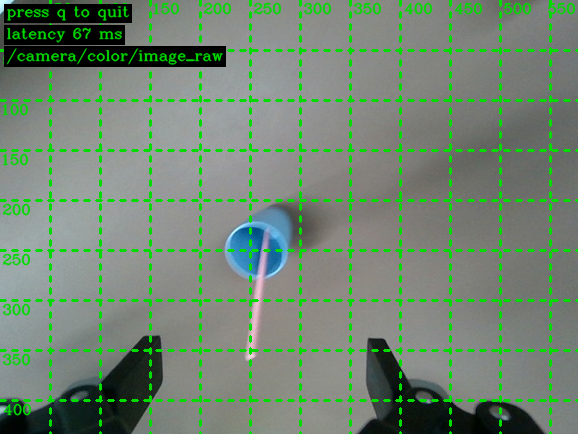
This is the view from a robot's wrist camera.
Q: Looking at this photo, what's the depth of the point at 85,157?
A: 561 mm.
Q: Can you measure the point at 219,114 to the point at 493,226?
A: 422 mm.
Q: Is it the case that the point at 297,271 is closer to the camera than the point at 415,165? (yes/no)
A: No.
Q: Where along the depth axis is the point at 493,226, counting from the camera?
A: 491 mm.
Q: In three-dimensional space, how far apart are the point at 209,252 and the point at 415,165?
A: 350 mm.
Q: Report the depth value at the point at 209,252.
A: 582 mm.
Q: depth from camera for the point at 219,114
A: 503 mm.
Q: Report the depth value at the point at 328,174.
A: 506 mm.
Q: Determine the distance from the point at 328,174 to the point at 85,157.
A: 392 mm.
